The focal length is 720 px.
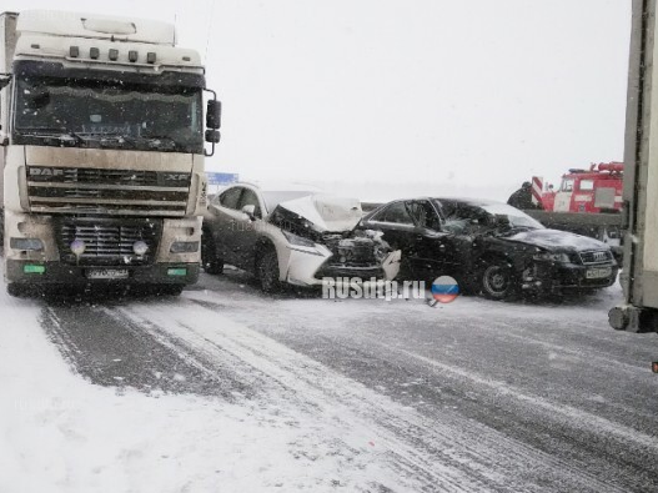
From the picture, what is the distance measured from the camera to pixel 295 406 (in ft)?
17.4

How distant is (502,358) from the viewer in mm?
7173

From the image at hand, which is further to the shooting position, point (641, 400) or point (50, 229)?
point (50, 229)

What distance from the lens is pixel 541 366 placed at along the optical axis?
6910mm

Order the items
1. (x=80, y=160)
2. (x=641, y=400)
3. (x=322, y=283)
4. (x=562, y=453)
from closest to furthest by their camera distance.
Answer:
1. (x=562, y=453)
2. (x=641, y=400)
3. (x=80, y=160)
4. (x=322, y=283)

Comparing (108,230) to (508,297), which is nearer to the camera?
(108,230)

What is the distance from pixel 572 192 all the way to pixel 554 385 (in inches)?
653

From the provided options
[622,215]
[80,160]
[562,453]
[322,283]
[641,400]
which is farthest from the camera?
[322,283]

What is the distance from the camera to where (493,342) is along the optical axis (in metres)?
7.97

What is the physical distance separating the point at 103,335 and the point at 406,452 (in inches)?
164

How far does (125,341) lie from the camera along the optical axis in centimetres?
725

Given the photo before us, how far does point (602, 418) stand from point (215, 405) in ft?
9.20

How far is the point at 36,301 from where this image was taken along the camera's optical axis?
31.2 feet

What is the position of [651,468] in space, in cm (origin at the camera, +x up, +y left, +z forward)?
(-132, -191, 433)

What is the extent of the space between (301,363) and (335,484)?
273 centimetres

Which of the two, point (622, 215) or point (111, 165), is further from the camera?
point (111, 165)

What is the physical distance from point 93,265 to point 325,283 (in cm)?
343

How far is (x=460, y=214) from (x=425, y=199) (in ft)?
2.54

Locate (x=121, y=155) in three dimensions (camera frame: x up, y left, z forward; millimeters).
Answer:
(1099, 2500, 8670)

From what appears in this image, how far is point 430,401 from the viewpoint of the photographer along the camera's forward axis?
220 inches

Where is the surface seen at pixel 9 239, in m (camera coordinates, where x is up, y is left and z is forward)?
(0.09, 3.85, 8.64)

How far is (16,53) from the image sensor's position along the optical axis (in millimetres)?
8613

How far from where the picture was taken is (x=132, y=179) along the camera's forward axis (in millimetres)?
8750
